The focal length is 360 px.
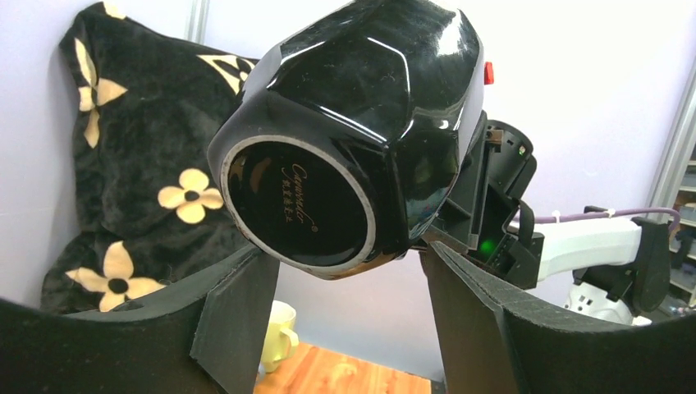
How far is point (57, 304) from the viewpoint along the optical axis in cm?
58.2

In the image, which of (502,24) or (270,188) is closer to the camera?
(270,188)

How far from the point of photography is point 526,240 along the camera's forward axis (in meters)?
0.334

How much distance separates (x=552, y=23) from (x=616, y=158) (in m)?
0.290

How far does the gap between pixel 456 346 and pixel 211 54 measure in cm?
68.0

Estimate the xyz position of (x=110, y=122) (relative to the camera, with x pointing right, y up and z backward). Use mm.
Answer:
(-405, 129, -582)

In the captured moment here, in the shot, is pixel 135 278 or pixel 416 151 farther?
pixel 135 278

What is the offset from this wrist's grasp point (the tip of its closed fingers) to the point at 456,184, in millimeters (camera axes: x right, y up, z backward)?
(68, 29, -84)

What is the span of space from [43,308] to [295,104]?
28.89 inches

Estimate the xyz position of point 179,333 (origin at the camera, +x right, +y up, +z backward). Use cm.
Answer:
(-3.3, -2.5, -6.7)

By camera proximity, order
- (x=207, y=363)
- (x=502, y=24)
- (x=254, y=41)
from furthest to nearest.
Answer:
(x=254, y=41), (x=502, y=24), (x=207, y=363)

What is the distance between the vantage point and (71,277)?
58.8 cm

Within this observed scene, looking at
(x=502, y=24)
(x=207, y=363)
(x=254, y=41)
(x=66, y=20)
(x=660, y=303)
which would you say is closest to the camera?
(x=207, y=363)

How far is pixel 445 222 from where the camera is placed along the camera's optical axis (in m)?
0.226

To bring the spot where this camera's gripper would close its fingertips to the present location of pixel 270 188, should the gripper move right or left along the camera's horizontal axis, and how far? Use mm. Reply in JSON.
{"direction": "left", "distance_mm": 22}

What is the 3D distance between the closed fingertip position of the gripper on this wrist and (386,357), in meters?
0.761

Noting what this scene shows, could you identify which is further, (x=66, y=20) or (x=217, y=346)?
(x=66, y=20)

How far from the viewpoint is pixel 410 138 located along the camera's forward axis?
0.086 m

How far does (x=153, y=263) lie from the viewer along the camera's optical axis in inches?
23.52

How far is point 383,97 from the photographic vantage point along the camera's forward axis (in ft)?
0.288

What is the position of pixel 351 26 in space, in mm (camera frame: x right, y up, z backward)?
(-1, 48, -97)

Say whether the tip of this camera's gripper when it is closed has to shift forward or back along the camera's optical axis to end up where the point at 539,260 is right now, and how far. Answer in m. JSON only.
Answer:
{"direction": "forward", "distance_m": 0.189}

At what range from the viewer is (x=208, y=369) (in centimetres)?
8.0

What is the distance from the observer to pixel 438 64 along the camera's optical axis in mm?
98

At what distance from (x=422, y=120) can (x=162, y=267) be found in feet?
2.077

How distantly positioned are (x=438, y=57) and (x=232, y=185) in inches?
2.69
